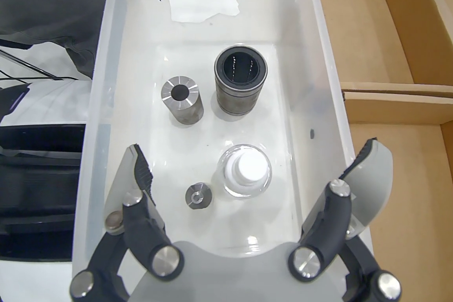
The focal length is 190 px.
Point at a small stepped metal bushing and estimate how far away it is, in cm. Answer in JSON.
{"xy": [198, 194], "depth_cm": 16.7}
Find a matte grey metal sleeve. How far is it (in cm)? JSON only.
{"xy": [181, 101], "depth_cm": 18.9}
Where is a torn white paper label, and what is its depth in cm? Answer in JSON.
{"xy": [204, 4], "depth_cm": 20.8}
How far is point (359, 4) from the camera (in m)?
0.31
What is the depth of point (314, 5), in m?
0.18
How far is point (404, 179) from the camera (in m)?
0.24
